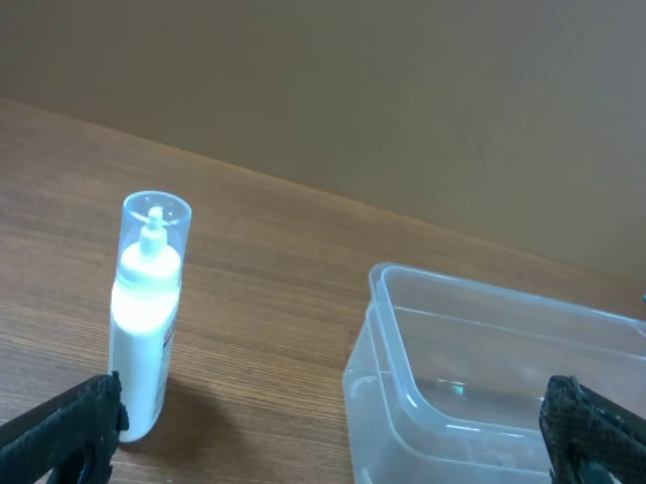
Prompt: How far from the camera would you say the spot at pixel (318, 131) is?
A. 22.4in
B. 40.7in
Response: A

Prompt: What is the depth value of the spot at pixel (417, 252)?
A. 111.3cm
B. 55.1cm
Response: B

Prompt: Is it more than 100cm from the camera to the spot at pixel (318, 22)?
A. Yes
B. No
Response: B

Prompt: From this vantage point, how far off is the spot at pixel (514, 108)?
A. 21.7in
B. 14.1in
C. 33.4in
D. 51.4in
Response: A

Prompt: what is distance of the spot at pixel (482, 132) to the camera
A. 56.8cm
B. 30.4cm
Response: A

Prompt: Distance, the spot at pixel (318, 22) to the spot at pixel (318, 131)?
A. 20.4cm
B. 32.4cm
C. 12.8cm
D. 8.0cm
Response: C

